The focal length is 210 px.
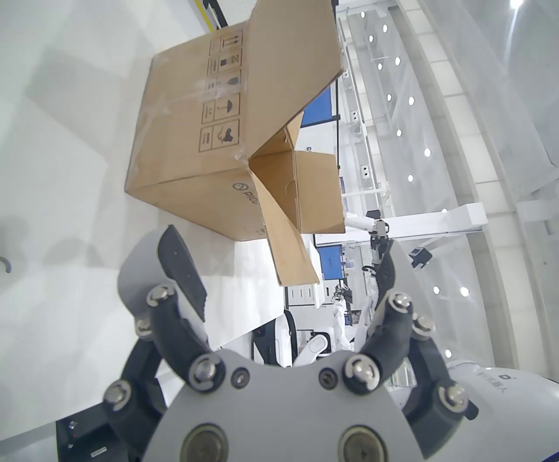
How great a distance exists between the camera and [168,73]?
280 mm

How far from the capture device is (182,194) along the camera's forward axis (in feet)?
0.826

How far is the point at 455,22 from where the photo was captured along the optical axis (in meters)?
3.821

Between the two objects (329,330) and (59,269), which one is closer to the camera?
(59,269)

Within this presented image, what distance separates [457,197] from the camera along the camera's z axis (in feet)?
15.204

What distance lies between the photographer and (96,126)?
0.218m

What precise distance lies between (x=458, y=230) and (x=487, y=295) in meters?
1.569

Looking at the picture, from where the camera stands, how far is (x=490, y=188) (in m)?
3.937

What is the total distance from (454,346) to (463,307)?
1.175 m

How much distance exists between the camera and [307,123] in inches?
120.95

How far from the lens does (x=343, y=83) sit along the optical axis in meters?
6.001

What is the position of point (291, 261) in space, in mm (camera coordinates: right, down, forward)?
(8, 36, 244)

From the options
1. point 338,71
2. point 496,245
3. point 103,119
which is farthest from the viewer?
point 496,245

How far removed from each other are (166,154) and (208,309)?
0.277 metres

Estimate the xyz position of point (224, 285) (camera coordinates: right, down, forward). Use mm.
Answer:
(-130, 116, 447)

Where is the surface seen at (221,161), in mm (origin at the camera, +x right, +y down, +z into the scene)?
(-66, -72, 215)

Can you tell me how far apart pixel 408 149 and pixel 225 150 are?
6850mm

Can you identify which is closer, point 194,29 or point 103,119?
point 103,119

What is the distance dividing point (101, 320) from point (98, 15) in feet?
1.154

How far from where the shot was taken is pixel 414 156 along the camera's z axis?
5.572 m

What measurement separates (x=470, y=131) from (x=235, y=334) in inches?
228.37

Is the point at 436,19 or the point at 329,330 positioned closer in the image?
the point at 329,330

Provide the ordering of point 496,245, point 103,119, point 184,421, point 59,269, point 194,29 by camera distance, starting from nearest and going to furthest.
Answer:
point 184,421, point 59,269, point 103,119, point 194,29, point 496,245
